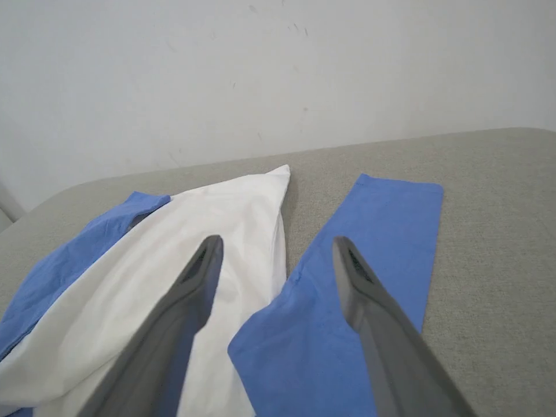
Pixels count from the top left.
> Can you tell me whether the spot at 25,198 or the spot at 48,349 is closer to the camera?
The spot at 48,349
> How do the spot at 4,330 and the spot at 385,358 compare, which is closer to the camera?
The spot at 385,358
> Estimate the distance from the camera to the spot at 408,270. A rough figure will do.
Roughly 0.26 m
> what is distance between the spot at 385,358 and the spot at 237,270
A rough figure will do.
Roughly 0.24 m
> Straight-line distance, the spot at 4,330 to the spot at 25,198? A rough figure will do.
Roughly 0.96 m
